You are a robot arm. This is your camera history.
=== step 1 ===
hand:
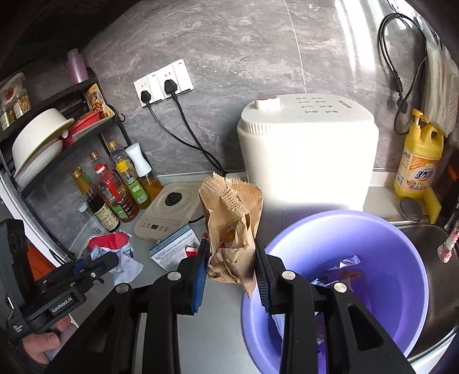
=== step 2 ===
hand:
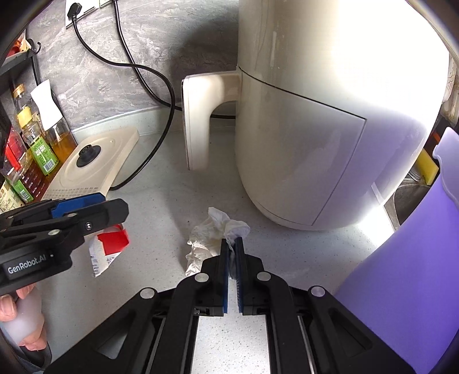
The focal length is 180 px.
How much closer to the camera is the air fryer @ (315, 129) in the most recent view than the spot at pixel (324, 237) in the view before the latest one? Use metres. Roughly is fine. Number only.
0.10

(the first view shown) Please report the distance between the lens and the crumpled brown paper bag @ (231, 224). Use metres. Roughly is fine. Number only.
0.11

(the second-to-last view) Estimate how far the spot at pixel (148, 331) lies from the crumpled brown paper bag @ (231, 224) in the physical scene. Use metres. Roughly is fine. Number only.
0.08

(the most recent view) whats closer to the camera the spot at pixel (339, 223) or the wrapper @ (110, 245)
wrapper @ (110, 245)

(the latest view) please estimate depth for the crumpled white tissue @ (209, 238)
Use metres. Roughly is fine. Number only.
0.13

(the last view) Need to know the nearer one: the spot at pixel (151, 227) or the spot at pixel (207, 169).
spot at pixel (151, 227)

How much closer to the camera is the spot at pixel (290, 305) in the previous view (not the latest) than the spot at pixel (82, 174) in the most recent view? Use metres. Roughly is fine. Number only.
0.15

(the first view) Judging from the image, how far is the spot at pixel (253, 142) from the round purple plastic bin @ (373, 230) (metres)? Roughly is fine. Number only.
0.18

